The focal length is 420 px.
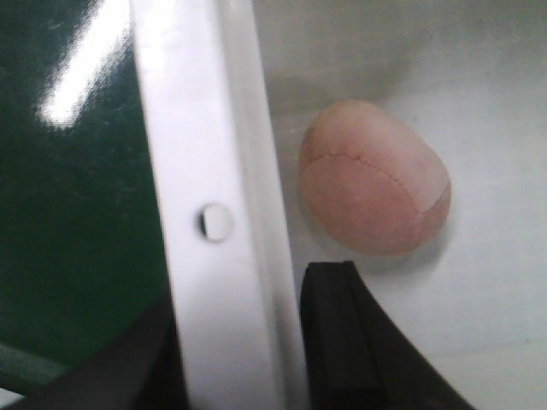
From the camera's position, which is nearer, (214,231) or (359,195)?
(214,231)

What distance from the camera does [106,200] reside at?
0.294m

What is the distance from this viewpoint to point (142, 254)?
29.4 cm

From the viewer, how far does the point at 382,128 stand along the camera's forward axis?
21.5 cm

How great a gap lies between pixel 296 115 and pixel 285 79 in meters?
0.025

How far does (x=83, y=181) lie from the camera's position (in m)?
0.295

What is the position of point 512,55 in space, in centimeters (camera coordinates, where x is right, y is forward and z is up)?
(16.5, 28.1, 8.7)

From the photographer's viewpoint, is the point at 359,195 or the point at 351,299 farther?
the point at 359,195

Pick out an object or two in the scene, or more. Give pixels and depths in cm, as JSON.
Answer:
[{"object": "pinkish-brown seamed ball", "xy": [373, 179], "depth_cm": 20.6}]

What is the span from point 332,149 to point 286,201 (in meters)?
0.067

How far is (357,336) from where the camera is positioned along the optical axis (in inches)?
2.94

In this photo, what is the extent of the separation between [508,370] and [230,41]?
30.9cm

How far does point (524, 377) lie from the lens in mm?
287

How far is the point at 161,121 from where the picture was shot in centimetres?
7.1

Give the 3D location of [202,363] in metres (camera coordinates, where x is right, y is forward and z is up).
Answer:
(-0.010, 0.072, -0.030)

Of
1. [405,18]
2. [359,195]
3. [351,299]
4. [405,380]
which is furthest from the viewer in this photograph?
[405,18]

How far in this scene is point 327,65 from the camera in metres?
0.282

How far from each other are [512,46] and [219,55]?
279 millimetres
